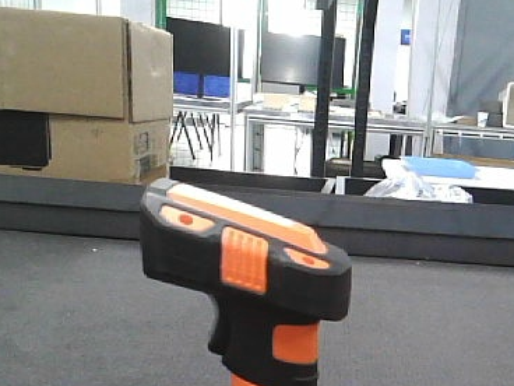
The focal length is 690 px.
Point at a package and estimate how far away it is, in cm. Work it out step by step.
Position in the image: (42, 94)
Edge pixels: (29, 173), (42, 12)
Span in the image = √((42 - 29)² + (173 - 12)²) = 162 px
Actual span ≈ 21.6 cm
Depth = focal length · actual span / span in the image = 690 · 21.6 / 162 = 92.0 cm
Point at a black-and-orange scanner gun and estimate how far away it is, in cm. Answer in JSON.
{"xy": [275, 280], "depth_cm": 30.7}
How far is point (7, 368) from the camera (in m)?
0.548
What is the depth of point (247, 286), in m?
0.307
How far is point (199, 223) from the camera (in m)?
0.305
